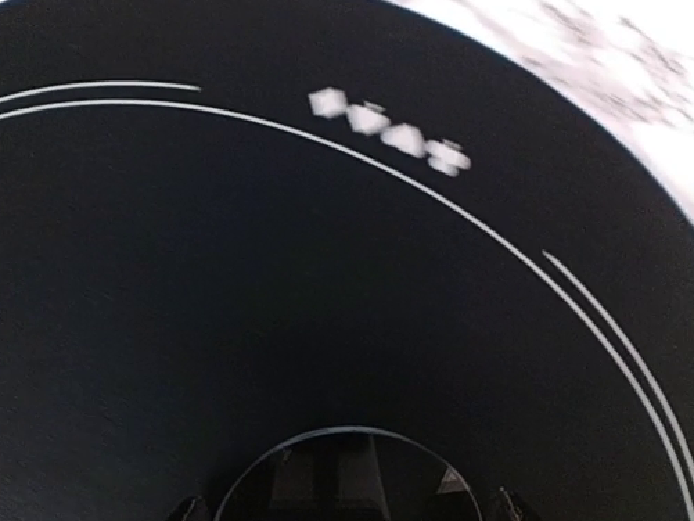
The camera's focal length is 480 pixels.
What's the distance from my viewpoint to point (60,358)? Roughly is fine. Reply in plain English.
Roughly 4 inches.
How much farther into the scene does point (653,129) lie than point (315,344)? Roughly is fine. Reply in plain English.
That's about 1 inch.
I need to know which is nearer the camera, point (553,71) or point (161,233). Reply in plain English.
Point (161,233).
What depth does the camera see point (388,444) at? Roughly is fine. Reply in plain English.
Estimated at 4 inches.
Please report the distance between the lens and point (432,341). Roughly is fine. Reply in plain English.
Roughly 4 inches from the viewpoint.
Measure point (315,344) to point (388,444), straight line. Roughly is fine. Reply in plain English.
Estimated: 1 inch.
